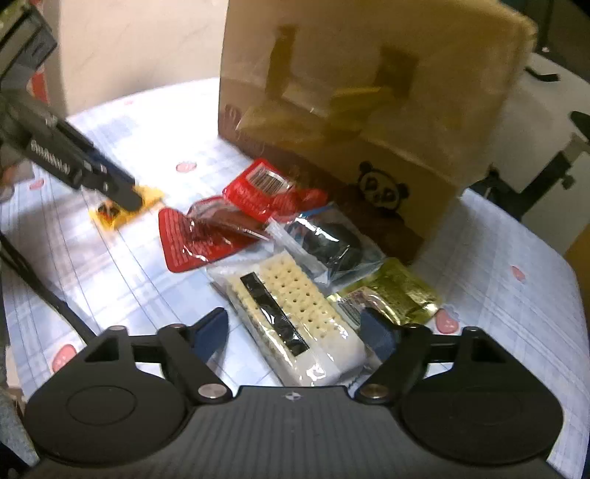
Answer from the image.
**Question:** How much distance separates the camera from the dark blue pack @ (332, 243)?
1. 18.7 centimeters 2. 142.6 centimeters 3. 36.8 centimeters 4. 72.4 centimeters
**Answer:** 1.

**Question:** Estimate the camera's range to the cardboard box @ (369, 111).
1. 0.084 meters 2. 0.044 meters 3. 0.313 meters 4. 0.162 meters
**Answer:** 4.

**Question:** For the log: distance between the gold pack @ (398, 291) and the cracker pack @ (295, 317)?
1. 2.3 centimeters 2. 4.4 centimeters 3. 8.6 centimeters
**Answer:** 3.

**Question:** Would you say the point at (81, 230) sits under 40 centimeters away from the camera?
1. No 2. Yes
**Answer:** 2.

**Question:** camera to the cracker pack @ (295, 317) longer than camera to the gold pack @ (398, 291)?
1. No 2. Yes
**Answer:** 1.

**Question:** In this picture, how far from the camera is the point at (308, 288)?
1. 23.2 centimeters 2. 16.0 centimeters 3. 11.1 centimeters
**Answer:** 2.

